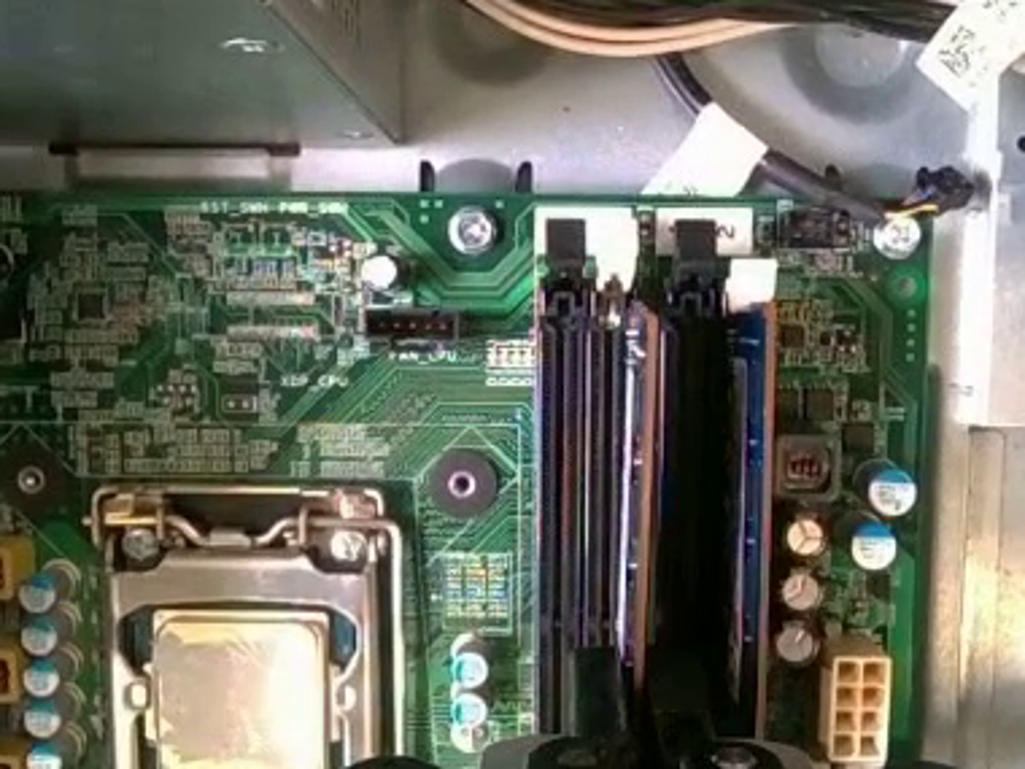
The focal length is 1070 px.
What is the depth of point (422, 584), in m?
0.187
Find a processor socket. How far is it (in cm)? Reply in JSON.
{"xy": [254, 594], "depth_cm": 18.2}
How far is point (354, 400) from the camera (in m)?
0.183
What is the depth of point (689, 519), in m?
0.148
